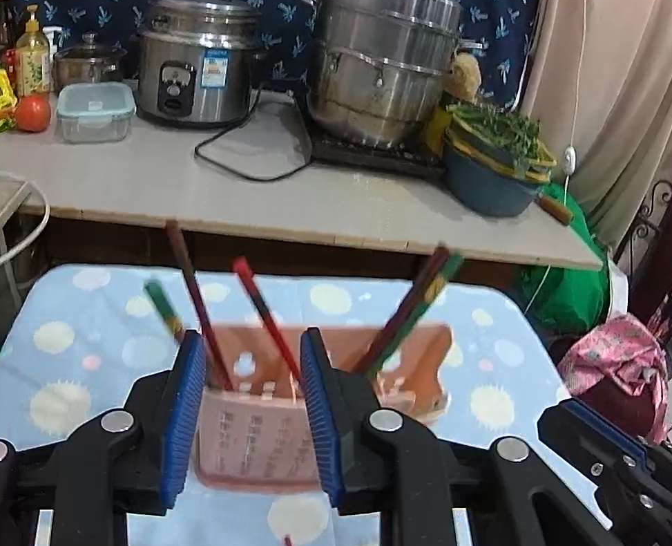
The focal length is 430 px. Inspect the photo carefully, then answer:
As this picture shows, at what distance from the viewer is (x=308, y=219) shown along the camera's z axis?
61.4 centimetres

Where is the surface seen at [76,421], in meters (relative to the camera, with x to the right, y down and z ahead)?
(-0.226, 0.143, 0.316)

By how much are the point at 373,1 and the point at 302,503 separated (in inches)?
27.96

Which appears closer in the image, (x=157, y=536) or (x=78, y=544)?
(x=78, y=544)

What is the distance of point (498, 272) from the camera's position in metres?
0.885

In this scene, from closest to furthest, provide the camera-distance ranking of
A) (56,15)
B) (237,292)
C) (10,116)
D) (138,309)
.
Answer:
1. (138,309)
2. (237,292)
3. (10,116)
4. (56,15)

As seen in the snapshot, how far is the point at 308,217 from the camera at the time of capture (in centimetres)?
61.8

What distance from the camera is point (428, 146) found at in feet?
2.812

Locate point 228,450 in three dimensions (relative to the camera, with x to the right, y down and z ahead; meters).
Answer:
(-0.072, 0.129, 0.279)

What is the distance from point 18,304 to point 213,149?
446mm

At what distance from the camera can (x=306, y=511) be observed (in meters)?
0.319

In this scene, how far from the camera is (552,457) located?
407mm

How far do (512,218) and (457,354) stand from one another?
1.382 feet

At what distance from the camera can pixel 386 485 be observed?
2.90 inches

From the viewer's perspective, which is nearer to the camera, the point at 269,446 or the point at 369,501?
the point at 369,501

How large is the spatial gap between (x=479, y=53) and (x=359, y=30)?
50.0 centimetres

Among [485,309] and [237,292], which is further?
[485,309]

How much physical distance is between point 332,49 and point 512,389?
24.00 inches

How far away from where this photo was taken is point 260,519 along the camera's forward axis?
0.304 meters

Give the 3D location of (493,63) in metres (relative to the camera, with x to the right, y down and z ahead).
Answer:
(0.436, -0.521, 0.962)

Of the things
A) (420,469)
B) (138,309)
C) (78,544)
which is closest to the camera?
(78,544)

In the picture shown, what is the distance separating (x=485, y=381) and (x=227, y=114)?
663 millimetres

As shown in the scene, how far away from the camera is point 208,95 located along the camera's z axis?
718 millimetres
